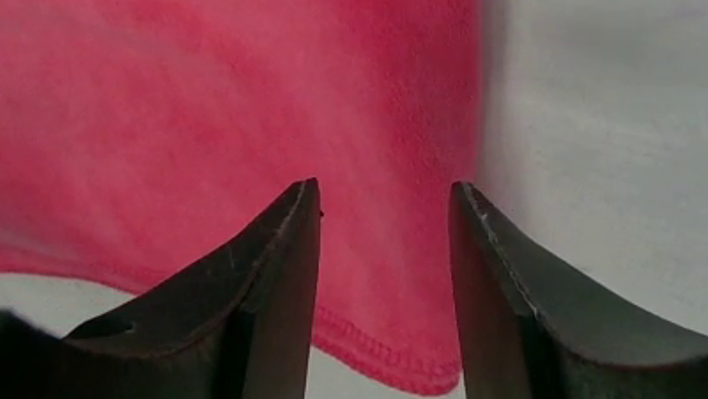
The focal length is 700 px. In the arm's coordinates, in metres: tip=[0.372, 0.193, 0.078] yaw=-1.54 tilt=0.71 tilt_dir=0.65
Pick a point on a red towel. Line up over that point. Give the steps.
Red towel: pixel (101, 103)
Spot straight below the gripper: (483, 115)
Gap right in the picture ~ -0.152 m
Gap up in the picture ~ -0.016 m
Picture right, in the arm's axes = (cos(yaw), sin(yaw)) = (cos(-1.54), sin(-1.54)) = (0.031, -1.000)
Picture up, in the arm's axes = (-sin(yaw), cos(yaw)) = (1.000, 0.031)
Move = gap right * picture right + gap up * picture up = -0.152 * (0.031, -1.000) + (-0.016) * (1.000, 0.031) = (-0.021, 0.152) m
Goal = tip + move = (0.372, 0.193) + (-0.021, 0.152) = (0.351, 0.345) m
Length of the move = sqrt((-0.021)**2 + 0.152**2) = 0.153 m
Lined up already (within 0.02 m)? 0.153 >= 0.02, so no
